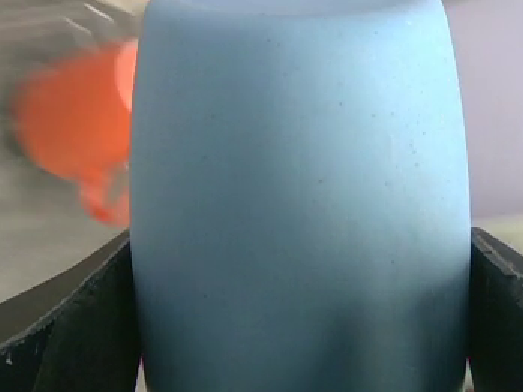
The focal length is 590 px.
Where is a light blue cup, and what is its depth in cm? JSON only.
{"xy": [301, 207], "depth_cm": 9.3}
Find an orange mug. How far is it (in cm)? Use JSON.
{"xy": [72, 108], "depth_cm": 36.1}
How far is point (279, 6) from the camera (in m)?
0.097
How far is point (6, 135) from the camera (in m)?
0.406
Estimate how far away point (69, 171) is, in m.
0.389
